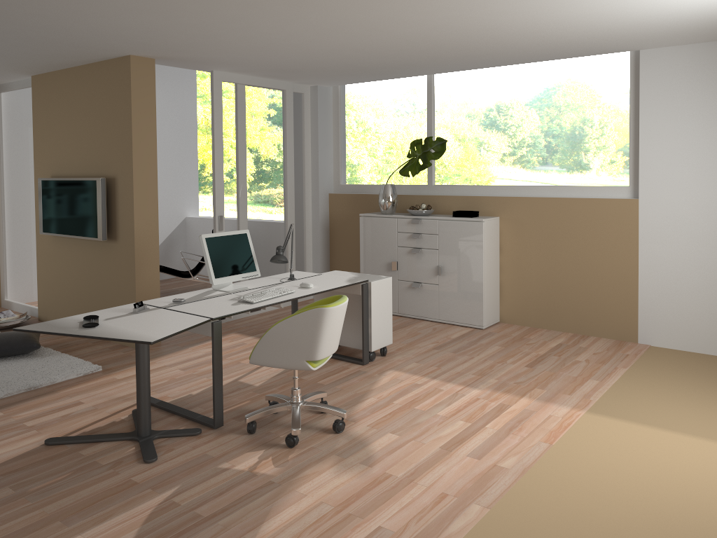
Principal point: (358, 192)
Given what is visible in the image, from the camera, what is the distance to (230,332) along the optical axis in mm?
6085

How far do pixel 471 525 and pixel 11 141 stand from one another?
21.6 ft

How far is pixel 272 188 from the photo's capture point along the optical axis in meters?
7.04

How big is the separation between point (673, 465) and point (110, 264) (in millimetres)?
4757

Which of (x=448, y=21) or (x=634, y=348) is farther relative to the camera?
(x=634, y=348)

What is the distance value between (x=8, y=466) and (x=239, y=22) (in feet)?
9.97

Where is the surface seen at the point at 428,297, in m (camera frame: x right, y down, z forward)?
(0.73, 1.09, 6.44)

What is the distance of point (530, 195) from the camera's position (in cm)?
622

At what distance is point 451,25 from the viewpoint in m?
4.47

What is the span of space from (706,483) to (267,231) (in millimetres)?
4902

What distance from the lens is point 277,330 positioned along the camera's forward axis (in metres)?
3.64

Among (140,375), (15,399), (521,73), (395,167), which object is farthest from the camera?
(395,167)

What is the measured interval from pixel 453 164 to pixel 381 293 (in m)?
2.16

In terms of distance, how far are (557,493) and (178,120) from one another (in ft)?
25.4

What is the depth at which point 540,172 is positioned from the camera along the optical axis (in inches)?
243

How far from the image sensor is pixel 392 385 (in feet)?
14.9

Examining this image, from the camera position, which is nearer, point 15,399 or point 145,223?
point 15,399

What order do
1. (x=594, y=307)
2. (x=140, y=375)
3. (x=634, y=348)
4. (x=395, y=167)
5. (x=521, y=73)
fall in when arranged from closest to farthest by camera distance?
1. (x=140, y=375)
2. (x=634, y=348)
3. (x=594, y=307)
4. (x=521, y=73)
5. (x=395, y=167)

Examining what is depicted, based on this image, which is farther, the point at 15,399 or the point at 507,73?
the point at 507,73

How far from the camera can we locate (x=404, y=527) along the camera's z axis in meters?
2.73

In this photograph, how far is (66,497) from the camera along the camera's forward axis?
3.02 metres

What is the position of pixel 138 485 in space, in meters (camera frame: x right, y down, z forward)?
(-1.12, 1.48, 3.12)

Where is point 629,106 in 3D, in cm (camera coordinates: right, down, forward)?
(248, -78, 562)
